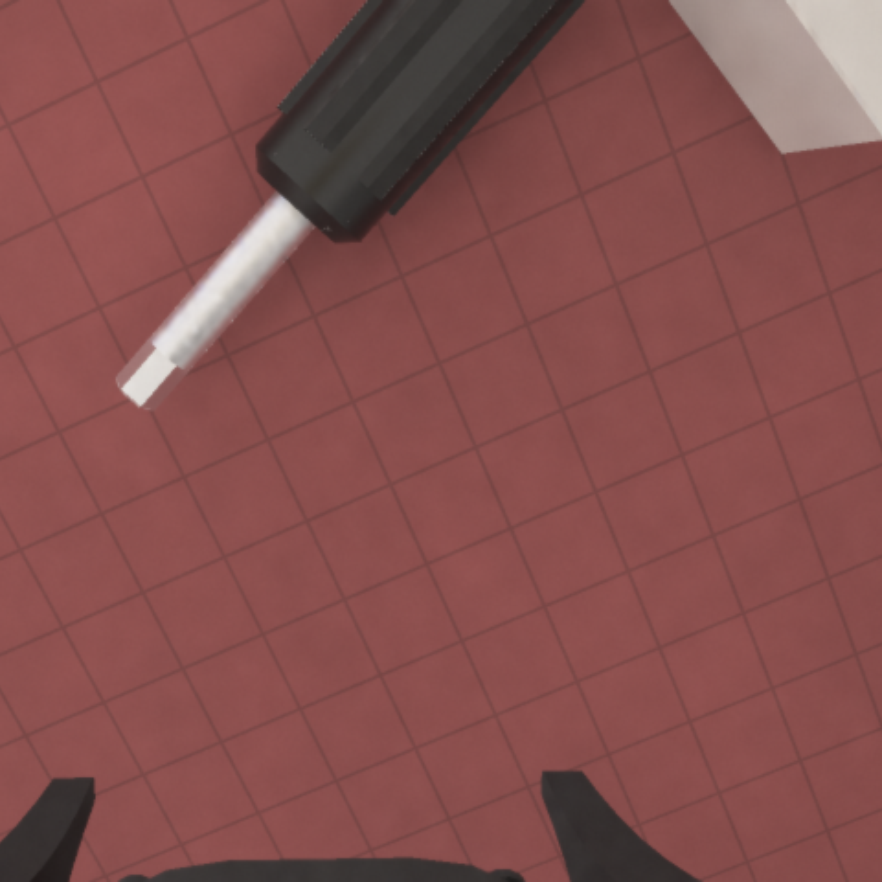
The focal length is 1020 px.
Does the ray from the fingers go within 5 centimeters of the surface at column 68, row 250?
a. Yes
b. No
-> b
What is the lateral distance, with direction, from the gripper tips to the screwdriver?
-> 0.6 centimeters right
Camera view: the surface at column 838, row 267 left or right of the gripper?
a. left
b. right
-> b
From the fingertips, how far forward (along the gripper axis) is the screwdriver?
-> 2.4 centimeters
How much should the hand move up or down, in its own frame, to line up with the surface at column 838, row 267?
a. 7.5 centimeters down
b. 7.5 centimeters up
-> b
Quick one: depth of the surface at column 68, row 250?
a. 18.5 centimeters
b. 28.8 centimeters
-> a
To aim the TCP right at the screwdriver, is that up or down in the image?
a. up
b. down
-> a
